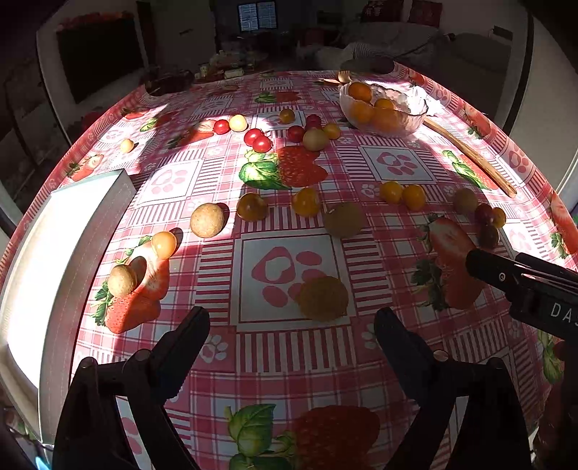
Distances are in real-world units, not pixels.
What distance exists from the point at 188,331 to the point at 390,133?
281 millimetres

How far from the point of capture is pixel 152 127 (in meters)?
0.33

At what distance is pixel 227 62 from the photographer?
52.95 inches

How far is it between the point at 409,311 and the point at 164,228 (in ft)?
0.65

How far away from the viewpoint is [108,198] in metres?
0.16

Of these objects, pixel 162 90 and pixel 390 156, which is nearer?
pixel 390 156

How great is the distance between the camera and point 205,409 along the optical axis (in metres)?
0.09

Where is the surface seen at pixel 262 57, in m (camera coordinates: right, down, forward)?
(-0.282, -1.855, 1.589)

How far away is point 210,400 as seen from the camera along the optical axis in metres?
0.10

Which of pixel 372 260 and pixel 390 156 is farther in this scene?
pixel 390 156

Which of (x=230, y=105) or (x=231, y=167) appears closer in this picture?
(x=231, y=167)

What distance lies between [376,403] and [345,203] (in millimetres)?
126

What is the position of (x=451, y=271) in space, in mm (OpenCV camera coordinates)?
(119, 18, 135)

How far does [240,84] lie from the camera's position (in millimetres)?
440

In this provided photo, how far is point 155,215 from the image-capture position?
18.1cm

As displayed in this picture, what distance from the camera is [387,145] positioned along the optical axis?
0.23m

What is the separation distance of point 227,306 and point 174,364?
65 mm
